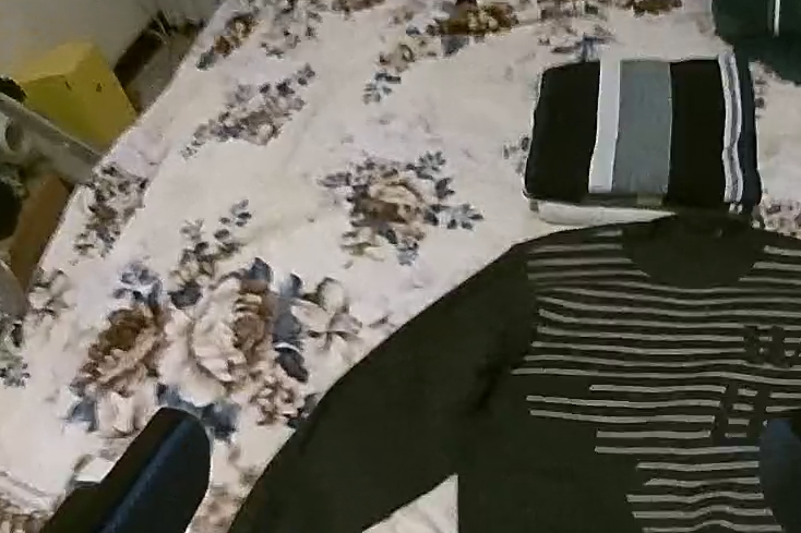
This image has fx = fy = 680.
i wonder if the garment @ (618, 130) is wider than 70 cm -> no
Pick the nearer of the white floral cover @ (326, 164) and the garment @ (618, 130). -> garment
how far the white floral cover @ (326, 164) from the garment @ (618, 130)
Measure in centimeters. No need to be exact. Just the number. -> 45
